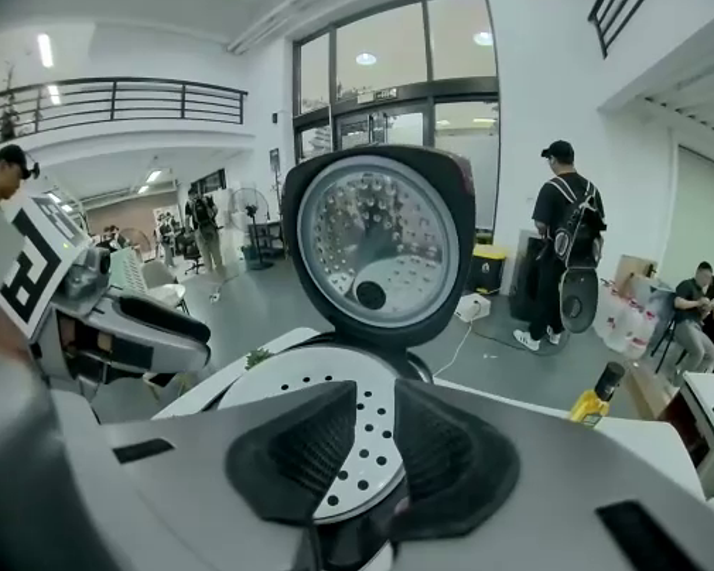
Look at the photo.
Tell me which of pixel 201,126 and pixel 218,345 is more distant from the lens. pixel 201,126
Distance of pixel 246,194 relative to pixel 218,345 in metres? 2.89 meters
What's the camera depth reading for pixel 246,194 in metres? 3.54 meters
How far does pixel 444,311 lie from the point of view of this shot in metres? 0.25 meters
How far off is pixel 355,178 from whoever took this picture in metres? 0.24 meters
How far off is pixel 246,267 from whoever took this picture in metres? 3.84 meters
